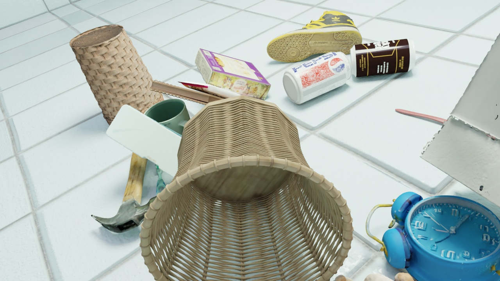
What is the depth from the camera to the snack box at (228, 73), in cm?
84.2
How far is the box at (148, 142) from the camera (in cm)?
61.9
